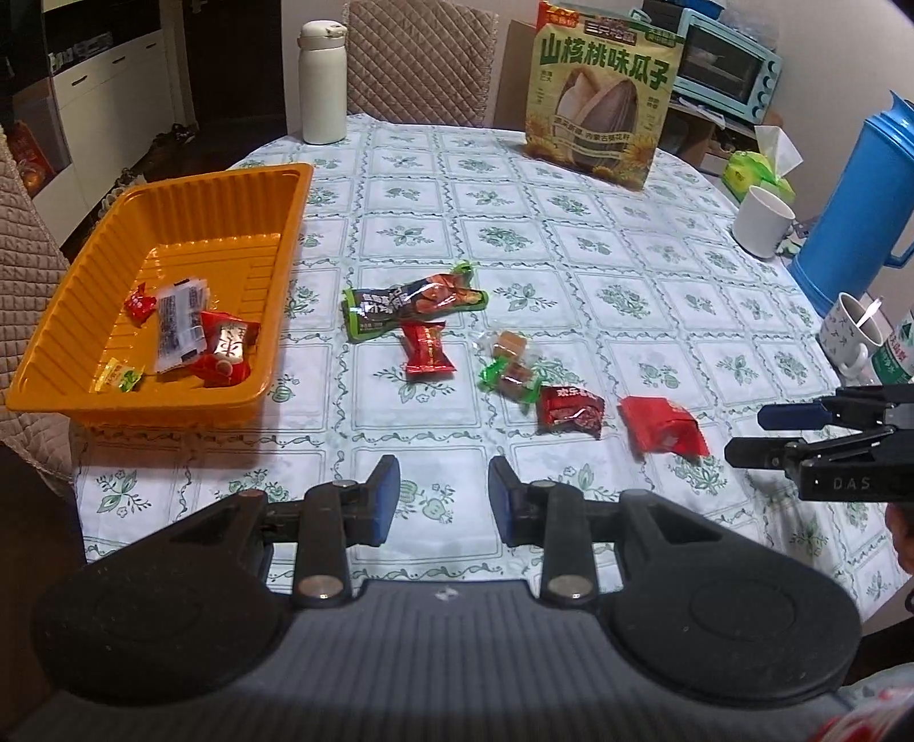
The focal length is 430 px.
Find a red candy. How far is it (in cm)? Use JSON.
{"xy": [560, 405], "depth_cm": 27.8}
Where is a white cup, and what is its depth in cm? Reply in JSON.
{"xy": [760, 228], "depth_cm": 45.6}
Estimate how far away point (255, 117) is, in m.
2.463
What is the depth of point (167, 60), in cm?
183.9
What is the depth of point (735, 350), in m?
0.353
